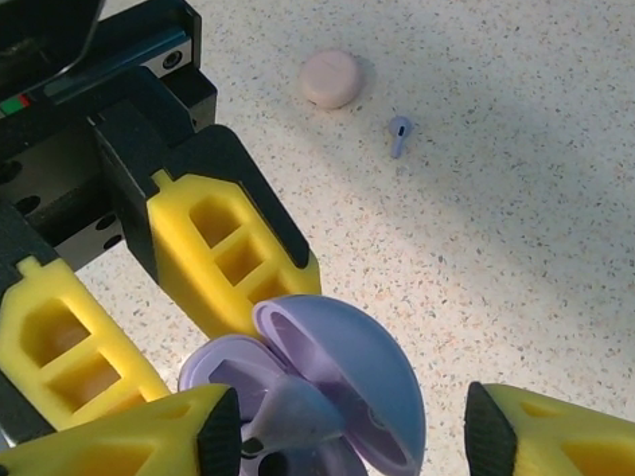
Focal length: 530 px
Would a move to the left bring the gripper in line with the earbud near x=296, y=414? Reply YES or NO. YES
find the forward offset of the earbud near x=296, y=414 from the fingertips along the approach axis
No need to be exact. about 11mm
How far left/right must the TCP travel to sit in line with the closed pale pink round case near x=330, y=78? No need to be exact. 14mm to the left
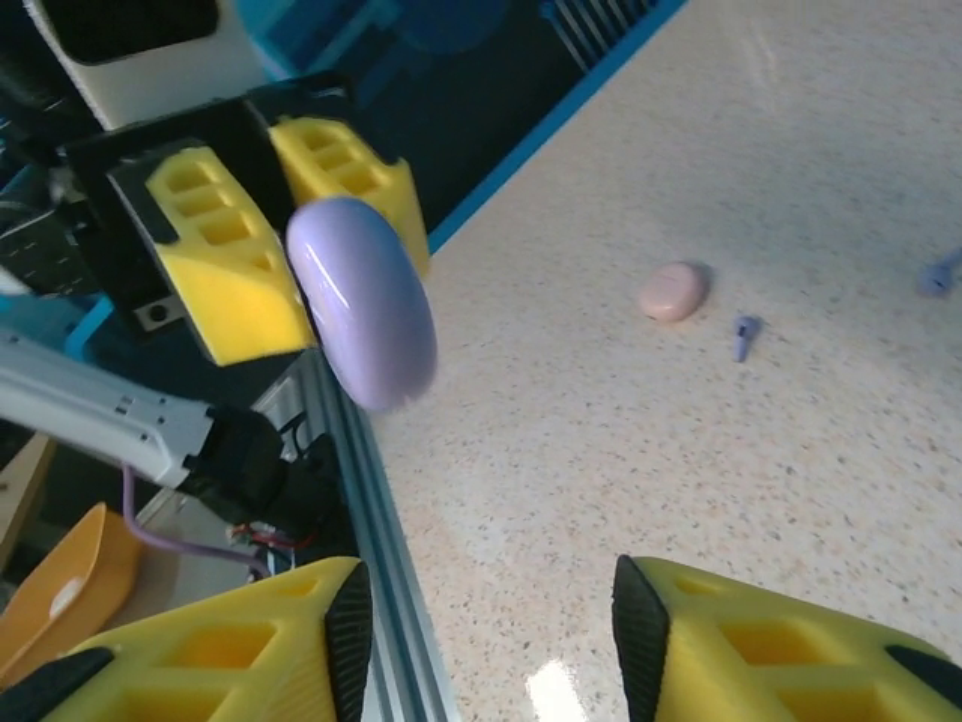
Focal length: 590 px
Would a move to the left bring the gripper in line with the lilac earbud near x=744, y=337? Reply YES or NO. NO
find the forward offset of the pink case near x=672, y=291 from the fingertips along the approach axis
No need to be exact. about 347mm
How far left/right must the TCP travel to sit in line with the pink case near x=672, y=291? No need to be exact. 137mm to the right
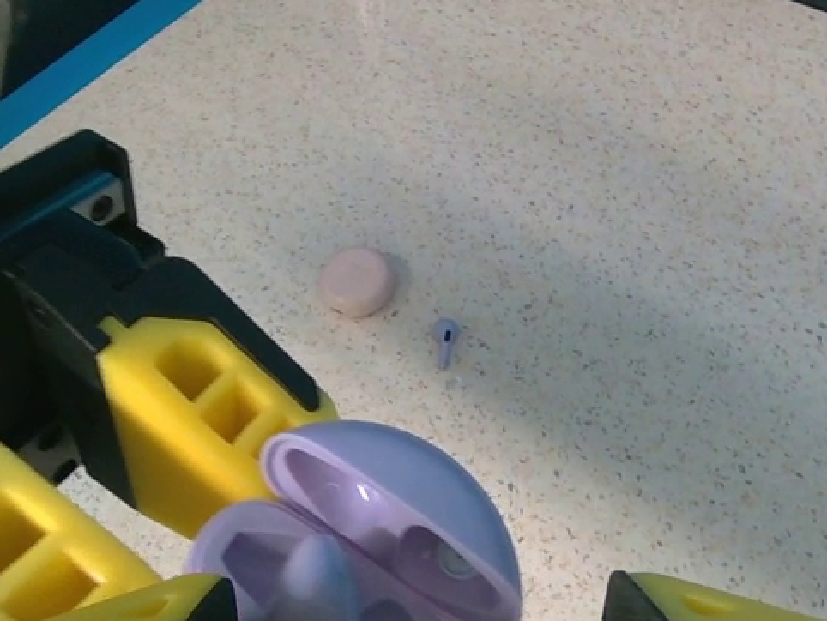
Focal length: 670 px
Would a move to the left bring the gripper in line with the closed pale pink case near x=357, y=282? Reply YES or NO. YES
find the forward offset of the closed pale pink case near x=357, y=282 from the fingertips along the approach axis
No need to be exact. about 340mm
